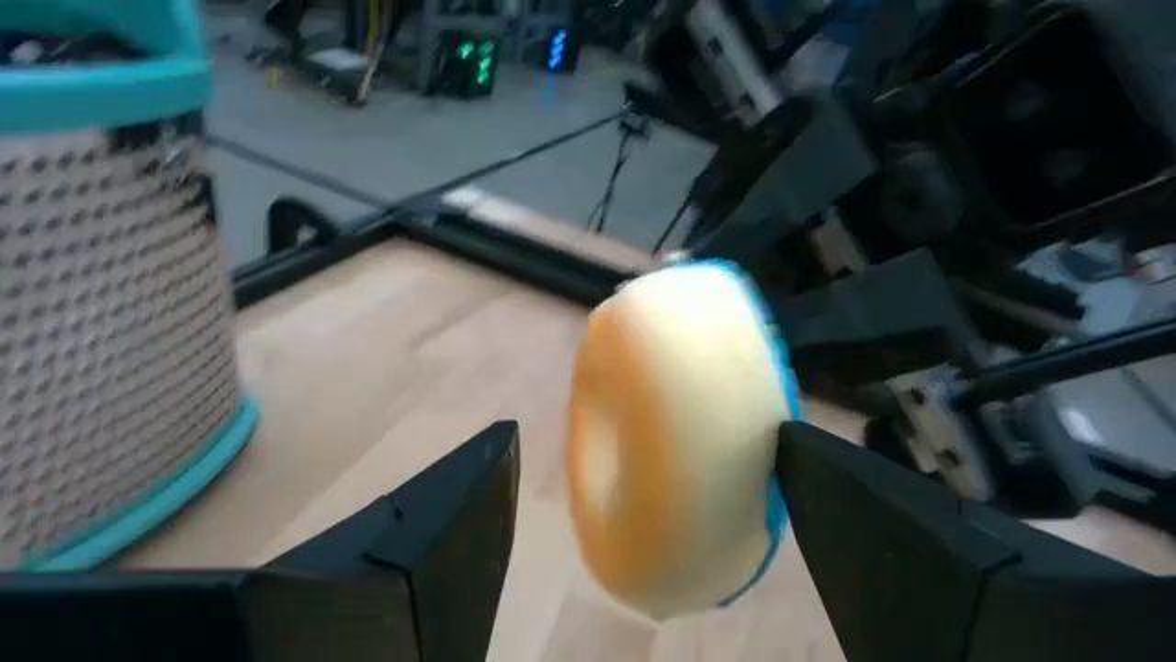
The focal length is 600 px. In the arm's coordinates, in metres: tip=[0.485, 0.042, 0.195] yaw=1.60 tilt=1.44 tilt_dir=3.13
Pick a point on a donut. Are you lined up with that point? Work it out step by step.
Donut: at (682, 433)
Going straight down, the gripper lands at: (647, 441)
Gap right in the picture ≈ 0.005 m
Gap up in the picture ≈ -0.003 m
Picture right, in the arm's axes = (cos(yaw), sin(yaw)) = (cos(1.60), sin(1.60)) = (-0.029, 1.000)
Picture up, in the arm's axes = (-sin(yaw), cos(yaw)) = (-1.000, -0.029)
Move = gap right × picture right + gap up × picture up = 0.005 × (-0.029, 1.000) + (-0.003) × (-1.000, -0.029) = (0.003, 0.005) m
Target = tip + move = (0.485, 0.042) + (0.003, 0.005) = (0.488, 0.047) m
Distance to move = √(0.003² + 0.005²) = 0.006 m
Lined up (within 0.02 m)? 0.006 < 0.02, so yes
